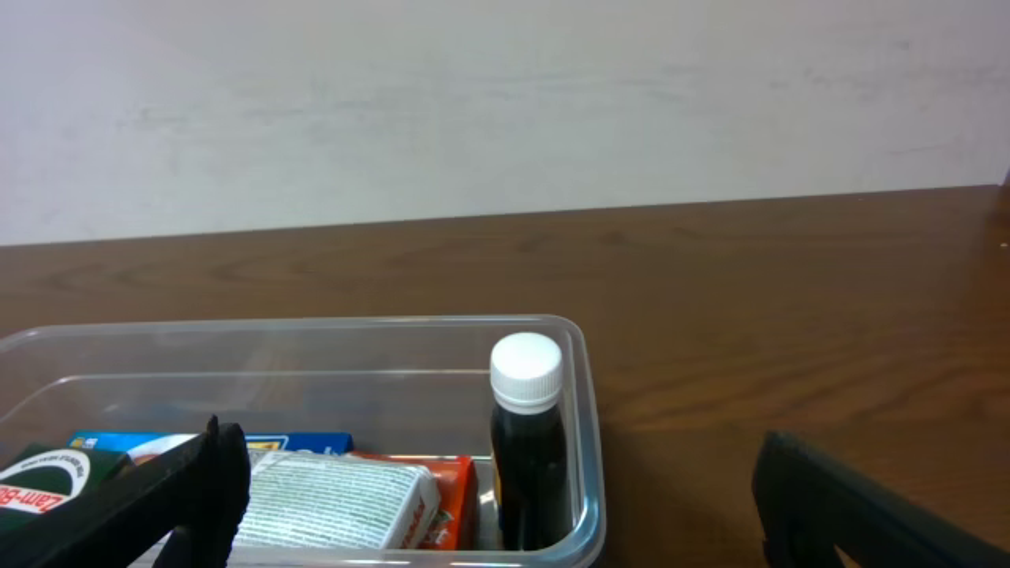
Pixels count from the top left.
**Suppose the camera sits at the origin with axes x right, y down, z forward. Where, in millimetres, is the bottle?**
[11, 57, 198]

